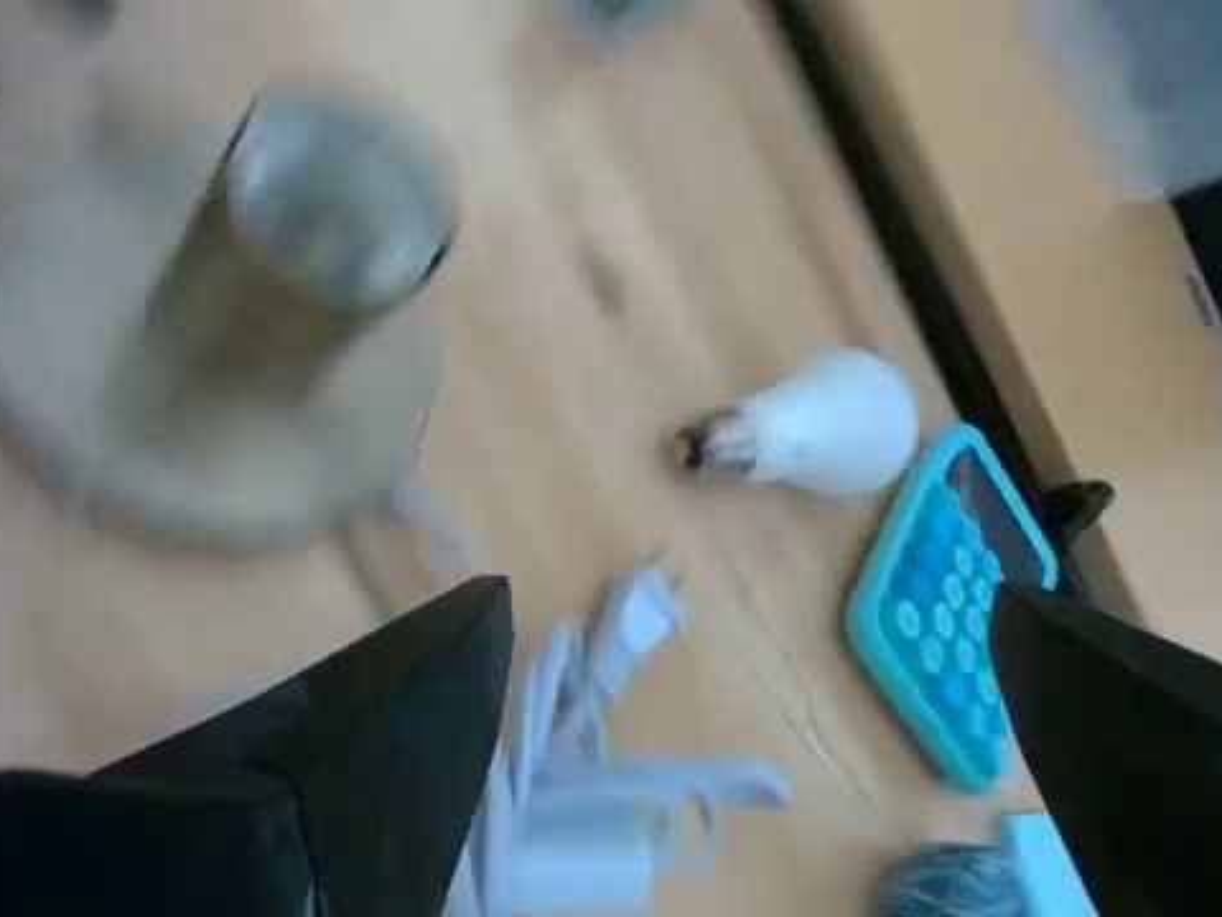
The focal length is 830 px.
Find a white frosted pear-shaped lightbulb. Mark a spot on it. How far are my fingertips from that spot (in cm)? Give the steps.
Where the fingertips would meet: pixel (755, 600), depth ≈ 10.9 cm
White frosted pear-shaped lightbulb: pixel (818, 434), depth ≈ 33.0 cm
Forward = object depth − fingertip depth = 33.0 − 10.9 = 22.1 cm
Right of the fingertips ≈ 4.7 cm
Down from the fingertips ≈ -2.9 cm
Straight-line distance = √(forward² + right² + down²) = √(22.1² + 4.7² + (-2.9)²) = 22.8 cm
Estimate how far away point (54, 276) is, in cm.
18.1
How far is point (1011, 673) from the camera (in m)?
0.100
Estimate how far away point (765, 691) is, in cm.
29.8
